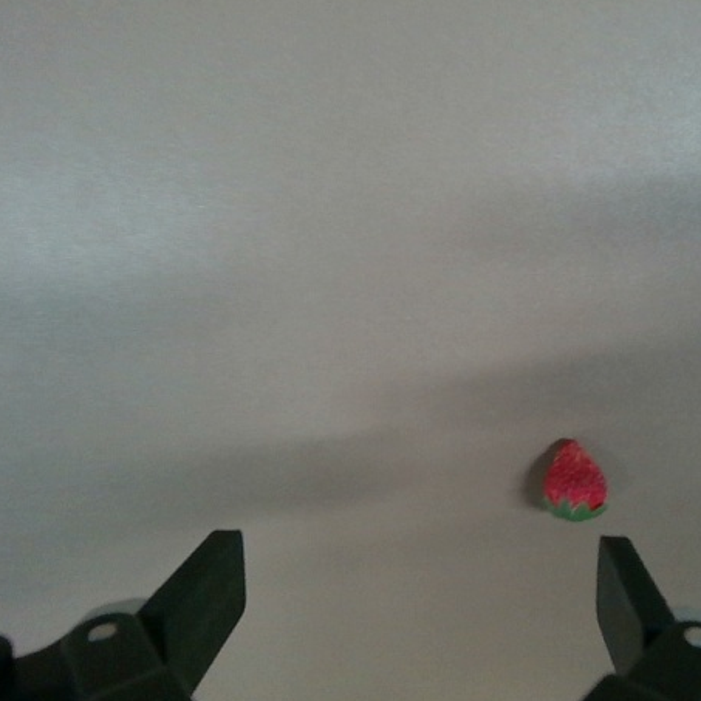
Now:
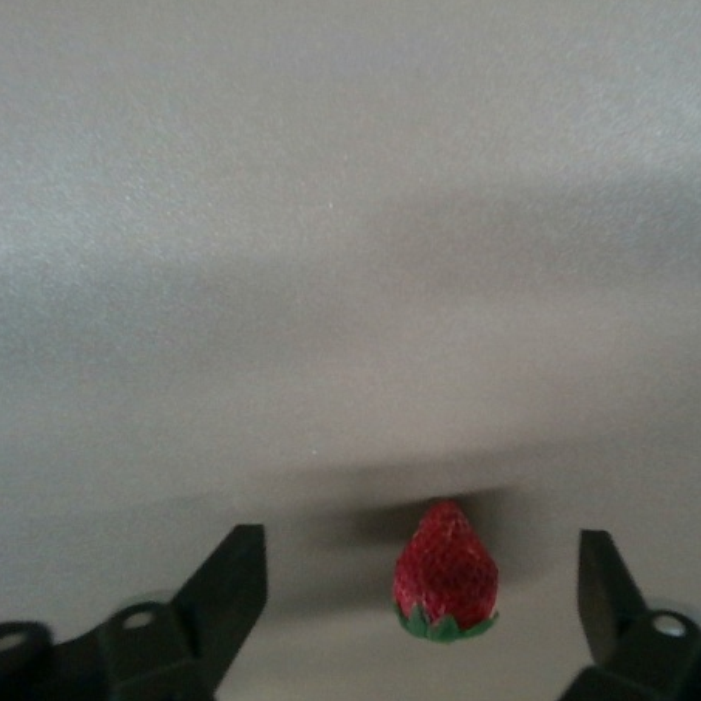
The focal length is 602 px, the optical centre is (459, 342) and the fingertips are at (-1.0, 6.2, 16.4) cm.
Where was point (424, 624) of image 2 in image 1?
[568, 509]
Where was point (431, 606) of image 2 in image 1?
[572, 498]
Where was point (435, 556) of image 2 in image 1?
[572, 470]
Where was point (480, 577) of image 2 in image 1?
[598, 483]
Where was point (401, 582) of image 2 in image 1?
[551, 485]
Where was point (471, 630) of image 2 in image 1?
[594, 512]
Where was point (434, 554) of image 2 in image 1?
[571, 470]
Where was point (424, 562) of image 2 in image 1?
[566, 474]
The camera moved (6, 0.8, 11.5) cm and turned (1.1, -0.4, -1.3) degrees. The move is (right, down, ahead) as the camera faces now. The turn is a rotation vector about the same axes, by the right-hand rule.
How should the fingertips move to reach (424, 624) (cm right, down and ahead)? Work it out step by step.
Match in image 1: (568, 509)
Lens distortion: small
Corrected for the turn = (568, 509) rotated by (-1.1, 0.4, 1.3) degrees = (569, 524)
Shift in x = 569 - 424 = 145 px
Pixels from centre = 569 - 459 = 110 px
Depth = (focal length · move right - pixels from centre · move ahead) / shift = (602 · 6 - 110 · 11.5) / 145 = (3612 - 1265) / 145 = 2347 / 145 = 16.2 cm
Right of the camera = (x - centre x) · depth / focal length = (424 - 459) · 16.2 / 602 = -0.9 cm
Down from the camera = (y - centre y) · depth / focal length = (624 - 342) · 16.2 / 602 = 7.6 cm
From the fingertips = (right, down, depth) - fingertips = (-0.9, 7.6, 16.2) - (-1.0, 6.2, 16.4) = (0.1, 1.4, -0.2) cm
Would closing now pinch that exact spot? maybe
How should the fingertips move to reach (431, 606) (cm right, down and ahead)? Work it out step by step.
Match in image 1: (572, 498)
Lens distortion: small
Corrected for the turn = (572, 498) rotated by (-1.1, 0.4, 1.3) degrees = (573, 513)
Shift in x = 573 - 431 = 142 px
Pixels from centre = 573 - 459 = 114 px
Depth = (focal length · move right - pixels from centre · move ahead) / shift = (602 · 6 - 114 · 11.5) / 142 = (3612 - 1311) / 142 = 2301 / 142 = 16.2 cm
Right of the camera = (x - centre x) · depth / focal length = (431 - 459) · 16.2 / 602 = -0.8 cm
Down from the camera = (y - centre y) · depth / focal length = (606 - 342) · 16.2 / 602 = 7.1 cm
From the fingertips = (right, down, depth) - fingertips = (-0.8, 7.1, 16.2) - (-1.0, 6.2, 16.4) = (0.2, 0.9, -0.2) cm
Would closing now pinch that exact spot? yes
